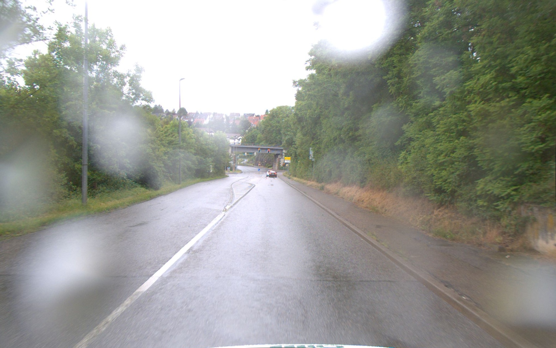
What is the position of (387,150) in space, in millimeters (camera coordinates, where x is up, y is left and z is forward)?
(957, -5189, 23165)

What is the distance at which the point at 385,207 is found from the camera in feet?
60.9

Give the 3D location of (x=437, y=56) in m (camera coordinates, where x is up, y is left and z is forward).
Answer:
(3.51, -5.00, 15.08)

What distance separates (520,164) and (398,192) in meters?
8.26

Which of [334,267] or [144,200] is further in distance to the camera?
[144,200]

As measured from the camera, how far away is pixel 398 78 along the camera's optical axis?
61.6 ft

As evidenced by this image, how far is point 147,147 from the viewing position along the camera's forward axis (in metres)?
33.5

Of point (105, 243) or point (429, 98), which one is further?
point (429, 98)

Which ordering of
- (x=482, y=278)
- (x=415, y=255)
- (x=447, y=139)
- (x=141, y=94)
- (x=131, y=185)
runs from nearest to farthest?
1. (x=482, y=278)
2. (x=415, y=255)
3. (x=447, y=139)
4. (x=141, y=94)
5. (x=131, y=185)

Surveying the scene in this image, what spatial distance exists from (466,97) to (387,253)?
569 cm

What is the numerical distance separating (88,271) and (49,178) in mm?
12463

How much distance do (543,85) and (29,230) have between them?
39.8 ft

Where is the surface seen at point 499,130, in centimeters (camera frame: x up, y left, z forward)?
(86, -481, 1038)

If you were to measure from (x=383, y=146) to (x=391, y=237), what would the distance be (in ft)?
44.0

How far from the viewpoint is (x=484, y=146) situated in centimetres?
1121

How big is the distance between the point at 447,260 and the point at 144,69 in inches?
872

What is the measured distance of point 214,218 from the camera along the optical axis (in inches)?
568

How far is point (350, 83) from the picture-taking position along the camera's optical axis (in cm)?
2736

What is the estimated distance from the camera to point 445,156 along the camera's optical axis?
518 inches

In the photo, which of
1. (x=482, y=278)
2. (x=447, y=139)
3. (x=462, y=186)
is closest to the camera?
(x=482, y=278)

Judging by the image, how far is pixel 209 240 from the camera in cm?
1007

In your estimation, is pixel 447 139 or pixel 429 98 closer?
pixel 447 139

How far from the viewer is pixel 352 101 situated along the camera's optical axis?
93.8ft
